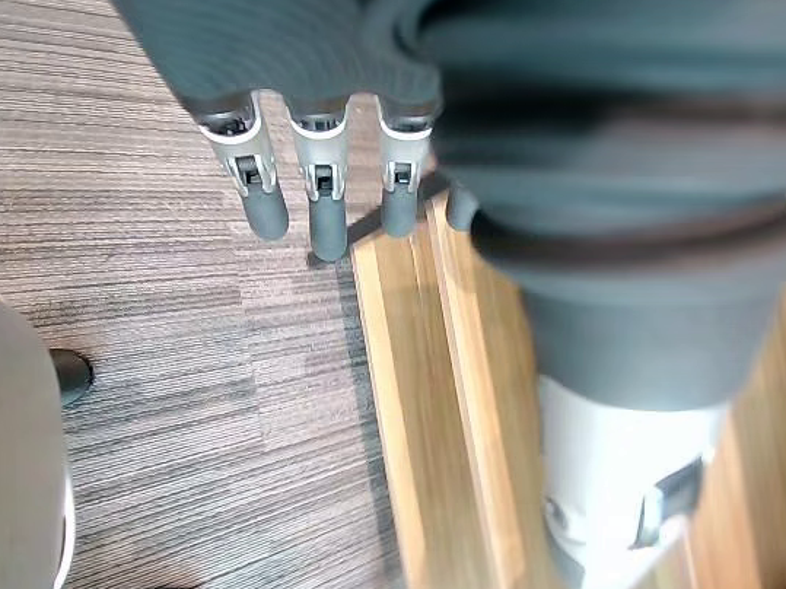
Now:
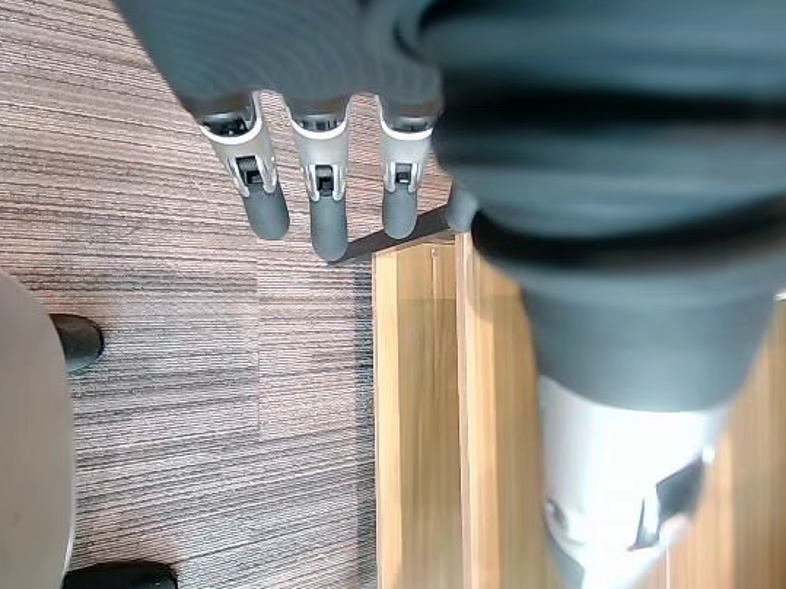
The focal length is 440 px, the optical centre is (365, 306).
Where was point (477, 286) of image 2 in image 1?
[455, 258]
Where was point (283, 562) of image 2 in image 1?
[307, 569]
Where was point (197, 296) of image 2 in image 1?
[182, 315]
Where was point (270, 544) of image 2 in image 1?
[291, 554]
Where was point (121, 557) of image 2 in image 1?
[141, 588]
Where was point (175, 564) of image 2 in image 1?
[197, 588]
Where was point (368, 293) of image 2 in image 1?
[353, 291]
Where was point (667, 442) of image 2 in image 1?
on the gripper
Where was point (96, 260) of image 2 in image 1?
[75, 291]
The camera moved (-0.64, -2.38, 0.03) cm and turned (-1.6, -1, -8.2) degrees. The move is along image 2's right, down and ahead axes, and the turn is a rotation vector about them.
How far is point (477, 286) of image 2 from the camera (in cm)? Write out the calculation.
Same point in image 1: (455, 258)
Lens distortion: small
Without the rotation = (455, 258) rotated by (1.6, 1, 8.2) degrees = (470, 259)
Parallax in y = 259 - 286 = -27 px
Pixels from centre = 259 - 306 = -47 px
Depth = (focal length * move down - pixels from centre * move ahead) / parallax = (440 * (-2.38) - (-47) * 0.03) / (-27) = (-1047.2 - (-1.41)) / (-27) = -1045.79 / (-27) = 38.7 cm
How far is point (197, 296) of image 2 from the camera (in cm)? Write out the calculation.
Same point in image 1: (182, 315)
Lens distortion: small
Without the rotation = (182, 315) rotated by (1.6, 1, 8.2) degrees = (192, 277)
Parallax in y = 277 - 296 = -19 px
Pixels from centre = 277 - 306 = -29 px
Depth = (focal length * move down - pixels from centre * move ahead) / parallax = (440 * (-2.38) - (-29) * 0.03) / (-19) = (-1047.2 - (-0.87)) / (-19) = -1046.33 / (-19) = 55.1 cm
